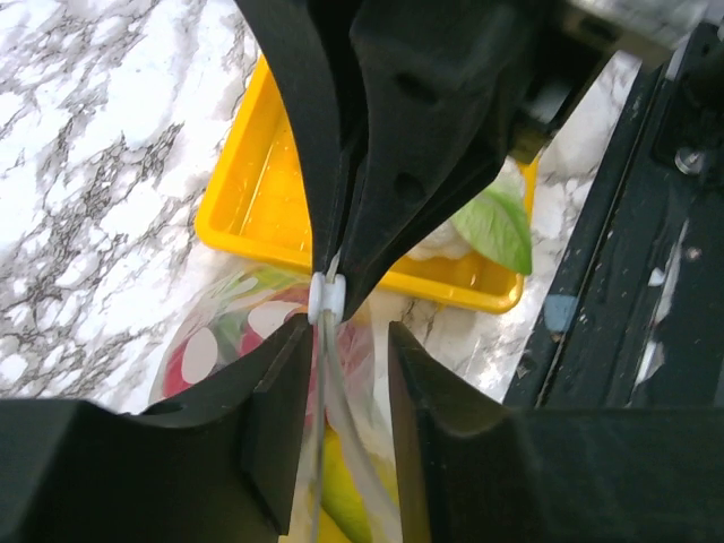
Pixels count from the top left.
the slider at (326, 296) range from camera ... 13.7 centimeters
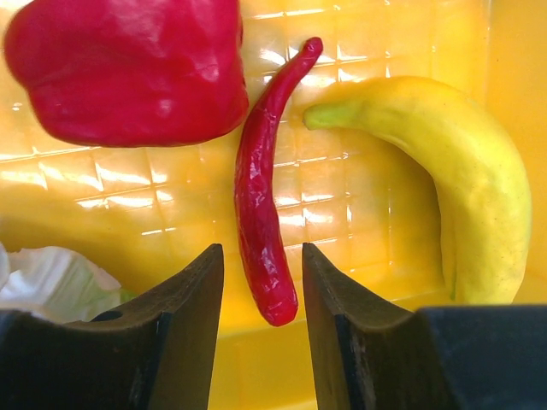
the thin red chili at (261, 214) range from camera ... 17.2 centimeters
